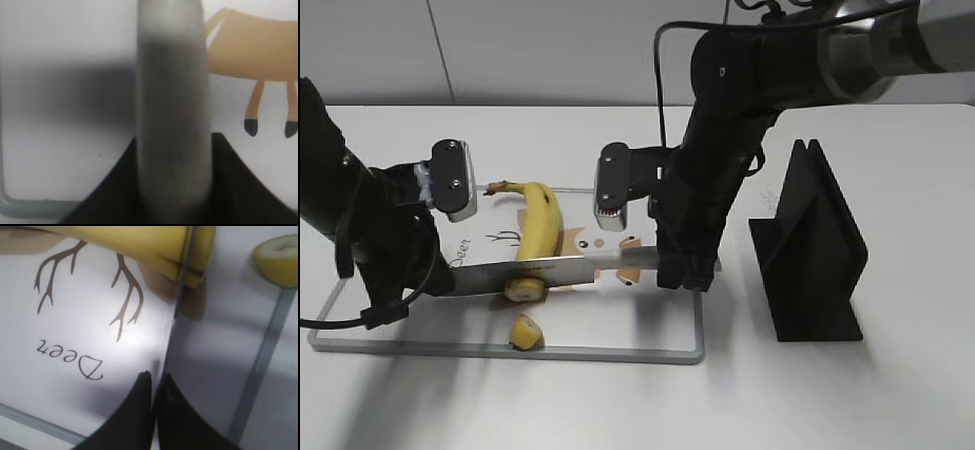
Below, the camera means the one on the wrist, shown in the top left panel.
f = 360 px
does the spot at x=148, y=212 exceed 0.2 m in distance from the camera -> No.
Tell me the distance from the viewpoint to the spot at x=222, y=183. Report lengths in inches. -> The distance from the camera to the spot at x=222, y=183 is 3.5 in.
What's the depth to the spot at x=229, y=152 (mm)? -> The camera sees the spot at x=229, y=152 at a depth of 105 mm.
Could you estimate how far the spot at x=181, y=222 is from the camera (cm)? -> The camera is separated from the spot at x=181, y=222 by 9.1 cm.
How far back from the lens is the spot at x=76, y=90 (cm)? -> The distance from the camera to the spot at x=76, y=90 is 14.4 cm.
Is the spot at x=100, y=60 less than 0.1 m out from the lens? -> No.
